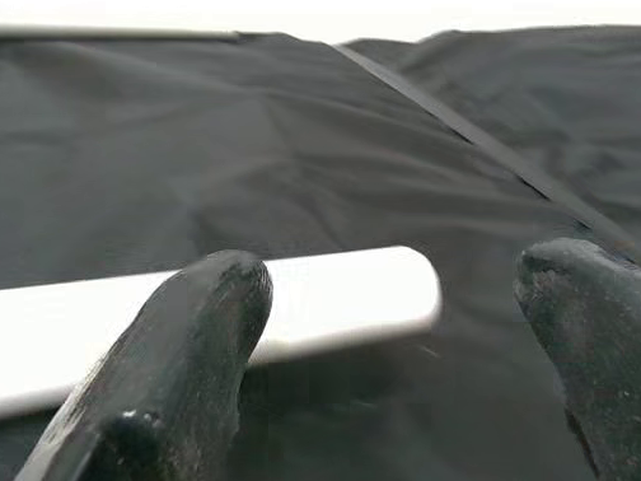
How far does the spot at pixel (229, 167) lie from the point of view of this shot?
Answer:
28.3 cm
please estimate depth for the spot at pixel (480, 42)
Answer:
50.8 cm
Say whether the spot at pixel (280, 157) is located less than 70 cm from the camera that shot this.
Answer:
yes
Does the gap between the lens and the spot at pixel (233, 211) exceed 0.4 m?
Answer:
no
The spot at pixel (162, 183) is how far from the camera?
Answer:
26.9 cm
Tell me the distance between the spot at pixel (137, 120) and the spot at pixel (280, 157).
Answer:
10.6 cm
